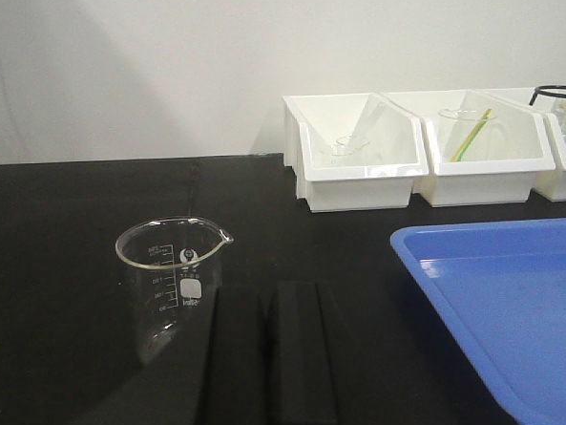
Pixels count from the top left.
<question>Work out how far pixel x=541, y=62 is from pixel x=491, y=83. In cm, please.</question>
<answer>9.2 centimetres</answer>
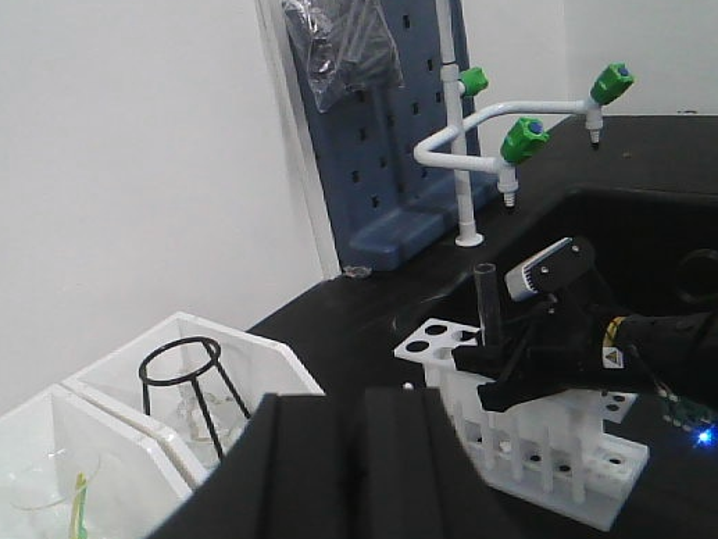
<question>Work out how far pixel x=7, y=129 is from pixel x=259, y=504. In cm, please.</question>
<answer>72.5 centimetres</answer>
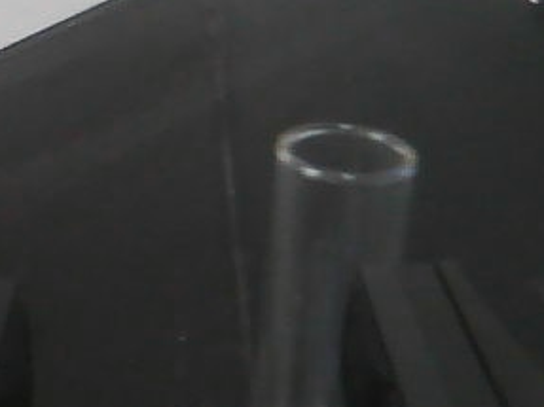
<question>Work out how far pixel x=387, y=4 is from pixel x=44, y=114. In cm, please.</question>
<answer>22.3 centimetres</answer>
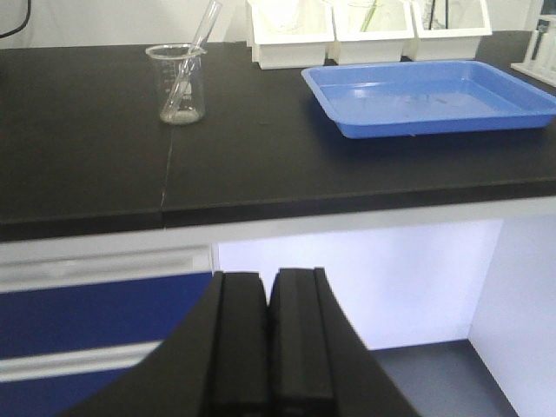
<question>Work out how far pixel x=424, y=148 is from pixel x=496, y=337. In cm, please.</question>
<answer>76.9 centimetres</answer>
